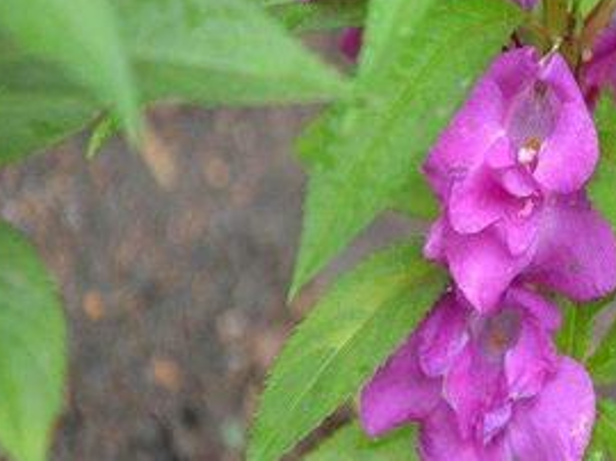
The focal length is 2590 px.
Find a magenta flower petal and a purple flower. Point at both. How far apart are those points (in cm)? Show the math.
Magenta flower petal: at (566, 133), depth ≈ 50.8 cm
Purple flower: at (521, 185), depth ≈ 50.6 cm
Offset across the image ≈ 1.4 cm
Depth offset = 50.8 − 50.6 = 0.2 cm
Total distance = √(offset across the image² + depth offset²) = √(1.4² + 0.2²) = 1.4 cm
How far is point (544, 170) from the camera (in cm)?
50.8
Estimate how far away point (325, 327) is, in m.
0.55
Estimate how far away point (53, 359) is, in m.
0.46
